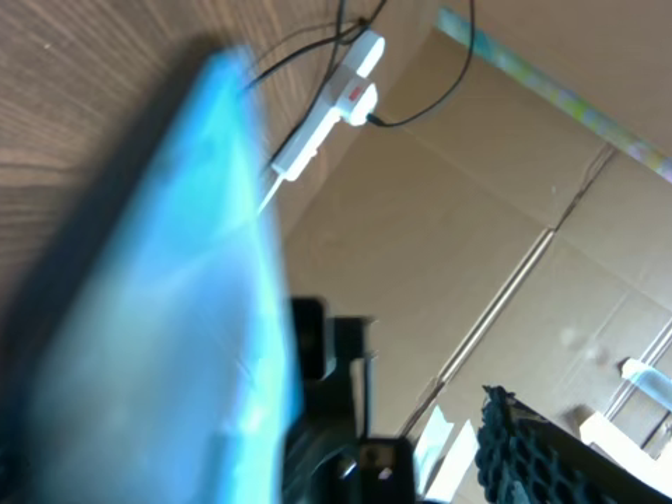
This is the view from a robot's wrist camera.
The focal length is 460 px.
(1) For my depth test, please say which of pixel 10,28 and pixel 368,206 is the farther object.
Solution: Pixel 368,206
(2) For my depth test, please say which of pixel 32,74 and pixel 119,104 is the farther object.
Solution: Pixel 119,104
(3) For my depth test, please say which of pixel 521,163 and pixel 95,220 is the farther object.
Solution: Pixel 521,163
